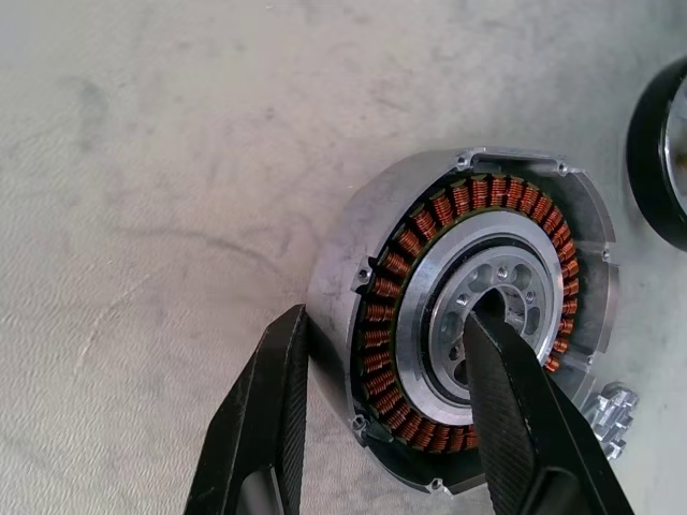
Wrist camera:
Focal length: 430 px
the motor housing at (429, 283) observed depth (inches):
4.1
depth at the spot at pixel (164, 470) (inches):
4.2
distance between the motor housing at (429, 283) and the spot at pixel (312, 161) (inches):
1.8
